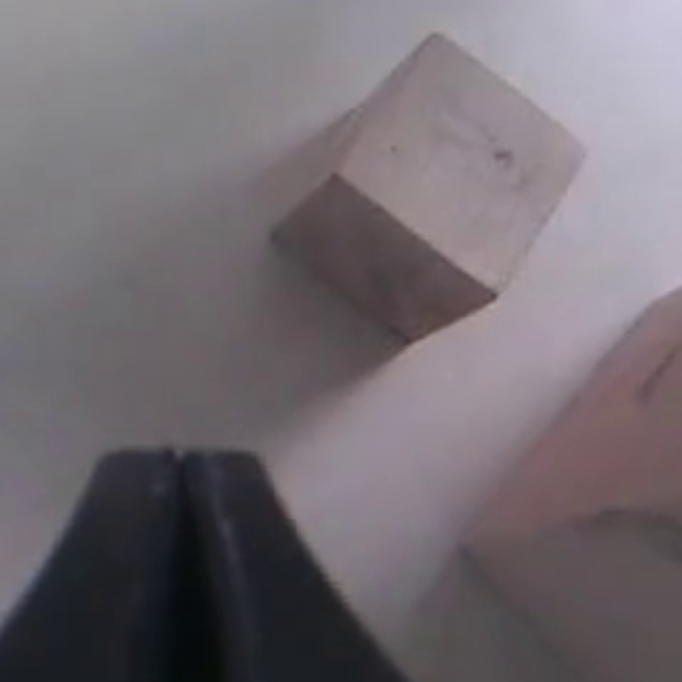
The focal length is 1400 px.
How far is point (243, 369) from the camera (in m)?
0.281
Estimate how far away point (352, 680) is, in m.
0.081
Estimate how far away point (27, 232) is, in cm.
27.8
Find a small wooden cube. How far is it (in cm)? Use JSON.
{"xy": [429, 221], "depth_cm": 26.1}
